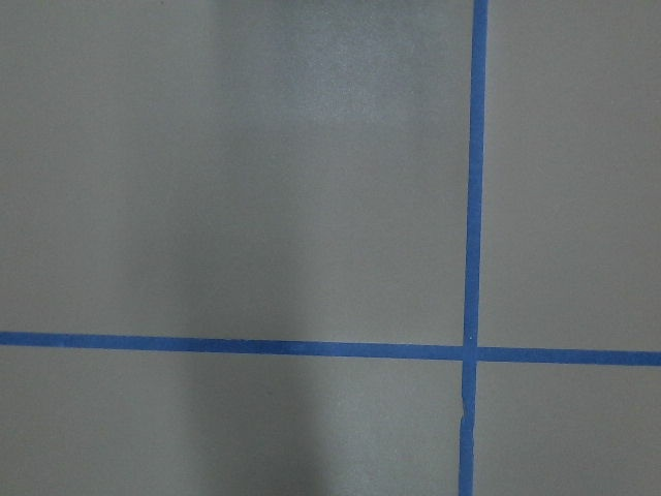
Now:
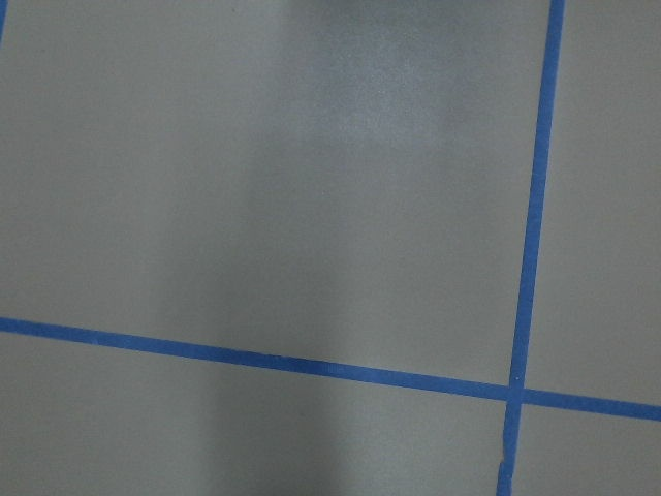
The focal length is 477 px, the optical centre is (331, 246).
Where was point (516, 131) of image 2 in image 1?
[452, 100]
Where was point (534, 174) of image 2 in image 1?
[472, 140]
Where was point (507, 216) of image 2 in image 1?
[449, 184]
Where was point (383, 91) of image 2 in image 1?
[319, 71]
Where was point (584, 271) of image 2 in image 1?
[526, 230]
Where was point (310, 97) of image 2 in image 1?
[247, 84]
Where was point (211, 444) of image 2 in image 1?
[186, 430]
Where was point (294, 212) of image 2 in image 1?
[243, 199]
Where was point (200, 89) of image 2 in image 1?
[137, 85]
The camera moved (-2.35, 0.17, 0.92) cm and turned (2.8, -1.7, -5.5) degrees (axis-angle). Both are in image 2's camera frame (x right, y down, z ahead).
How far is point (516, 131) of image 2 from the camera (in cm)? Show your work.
In image 1: (452, 100)
Lens distortion: small
Without the rotation = (452, 100) rotated by (-2.8, 1.7, 5.5) degrees = (478, 137)
Shift in x = 478 − 516 = -38 px
Pixels from centre = 478 − 331 = 147 px
Depth = (focal length × move right − pixels from centre × move ahead) / shift = (477 × (-2.35) − 147 × 0.92) / (-38) = (-1120.95 − 135.24) / (-38) = -1256.19 / (-38) = 33.1 cm
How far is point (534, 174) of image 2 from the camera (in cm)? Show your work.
In image 1: (472, 140)
Lens distortion: small
Without the rotation = (472, 140) rotated by (-2.8, 1.7, 5.5) degrees = (495, 178)
Shift in x = 495 − 534 = -39 px
Pixels from centre = 495 − 331 = 164 px
Depth = (focal length × move right − pixels from centre × move ahead) / shift = (477 × (-2.35) − 164 × 0.92) / (-39) = (-1120.95 − 150.88) / (-39) = -1271.83 / (-39) = 32.6 cm
